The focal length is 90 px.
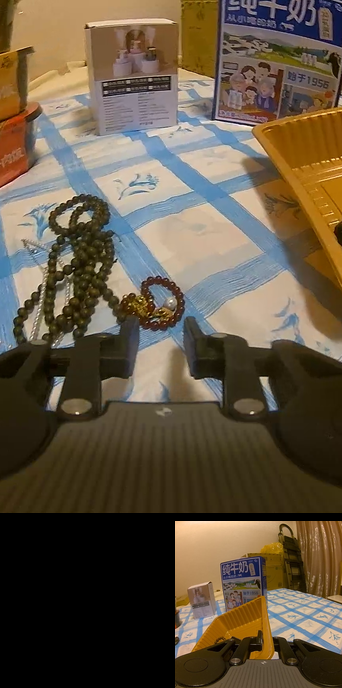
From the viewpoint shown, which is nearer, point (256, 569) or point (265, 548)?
point (256, 569)

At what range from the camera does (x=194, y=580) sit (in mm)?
1059

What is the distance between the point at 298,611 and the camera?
1.509 feet

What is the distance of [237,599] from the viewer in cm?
48.7

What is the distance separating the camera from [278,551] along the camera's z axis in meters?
1.18

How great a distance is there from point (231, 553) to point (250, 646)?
1399 mm

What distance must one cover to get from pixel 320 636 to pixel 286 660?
286 mm

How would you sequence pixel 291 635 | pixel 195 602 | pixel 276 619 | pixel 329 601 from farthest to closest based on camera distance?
pixel 329 601, pixel 195 602, pixel 276 619, pixel 291 635

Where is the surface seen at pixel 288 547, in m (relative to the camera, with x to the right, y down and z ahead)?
(0.509, -1.019, 1.414)

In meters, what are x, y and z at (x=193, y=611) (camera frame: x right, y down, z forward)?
(-0.369, 0.032, 0.459)

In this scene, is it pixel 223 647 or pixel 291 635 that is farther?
pixel 291 635

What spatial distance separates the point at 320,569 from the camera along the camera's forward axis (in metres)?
1.31

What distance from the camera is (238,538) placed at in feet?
3.83

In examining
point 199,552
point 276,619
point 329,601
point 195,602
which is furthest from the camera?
point 199,552

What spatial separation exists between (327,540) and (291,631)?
1.61m

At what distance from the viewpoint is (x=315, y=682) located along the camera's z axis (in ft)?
0.10

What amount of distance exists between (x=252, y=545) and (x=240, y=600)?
119.5 centimetres

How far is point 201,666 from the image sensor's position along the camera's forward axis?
42 millimetres

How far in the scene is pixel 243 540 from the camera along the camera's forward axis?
47.36 inches

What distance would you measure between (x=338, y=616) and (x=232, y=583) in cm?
56.9

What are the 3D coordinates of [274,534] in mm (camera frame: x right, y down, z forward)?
(264, -1275, 1371)

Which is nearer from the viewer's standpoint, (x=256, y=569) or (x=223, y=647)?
(x=223, y=647)

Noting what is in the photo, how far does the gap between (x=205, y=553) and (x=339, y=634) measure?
1521mm
